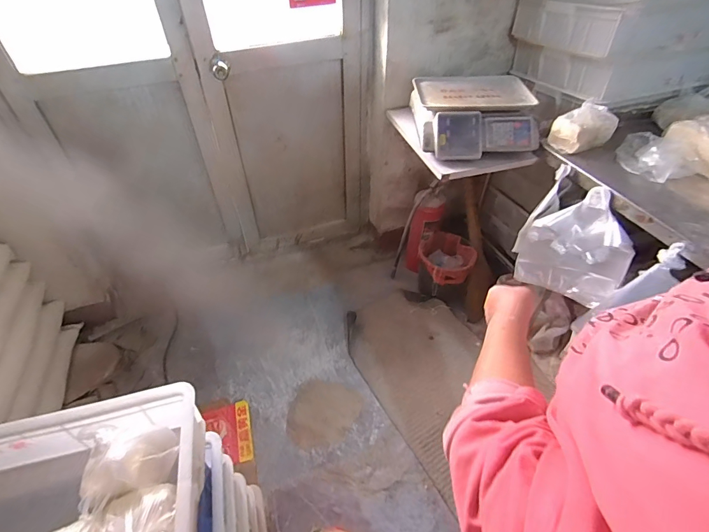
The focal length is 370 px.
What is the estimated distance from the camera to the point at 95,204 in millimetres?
1350

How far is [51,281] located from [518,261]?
1.66m

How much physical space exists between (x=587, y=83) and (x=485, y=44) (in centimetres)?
42.9

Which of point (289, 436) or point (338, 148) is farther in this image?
point (338, 148)

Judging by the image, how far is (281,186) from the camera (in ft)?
5.28

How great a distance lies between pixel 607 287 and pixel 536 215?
0.873ft

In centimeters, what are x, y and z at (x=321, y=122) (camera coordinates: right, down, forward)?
(-13.5, -57.3, 143.6)

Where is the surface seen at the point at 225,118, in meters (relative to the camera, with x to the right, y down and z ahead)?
(-0.481, -0.548, 1.319)

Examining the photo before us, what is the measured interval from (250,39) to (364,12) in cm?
41.3

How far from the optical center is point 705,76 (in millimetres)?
1283

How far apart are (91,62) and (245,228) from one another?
32.89 inches

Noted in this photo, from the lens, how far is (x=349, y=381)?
56.74 inches

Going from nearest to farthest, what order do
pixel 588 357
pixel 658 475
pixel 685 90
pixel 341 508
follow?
1. pixel 658 475
2. pixel 588 357
3. pixel 341 508
4. pixel 685 90

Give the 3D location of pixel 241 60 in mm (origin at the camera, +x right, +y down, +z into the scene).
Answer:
(-377, -681, 1169)

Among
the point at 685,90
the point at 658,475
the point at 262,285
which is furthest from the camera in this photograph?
the point at 262,285

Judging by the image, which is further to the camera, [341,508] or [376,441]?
[376,441]

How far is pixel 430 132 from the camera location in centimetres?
112.1

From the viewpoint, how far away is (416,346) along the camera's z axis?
153.8 centimetres

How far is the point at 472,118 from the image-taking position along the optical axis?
1108 mm

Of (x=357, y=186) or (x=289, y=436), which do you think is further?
(x=357, y=186)

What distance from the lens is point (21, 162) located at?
3.705 ft

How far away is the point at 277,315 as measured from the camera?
1.70 meters

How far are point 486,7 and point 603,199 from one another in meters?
0.82
